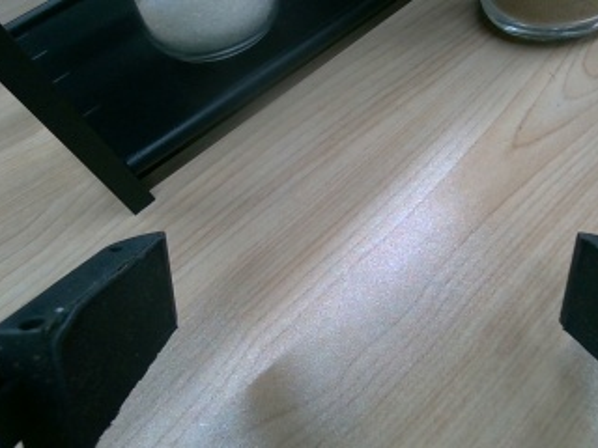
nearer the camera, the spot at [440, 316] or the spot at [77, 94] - the spot at [440, 316]
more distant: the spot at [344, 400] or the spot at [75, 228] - the spot at [75, 228]
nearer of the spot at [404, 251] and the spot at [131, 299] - the spot at [131, 299]
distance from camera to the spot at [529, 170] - 13 centimetres
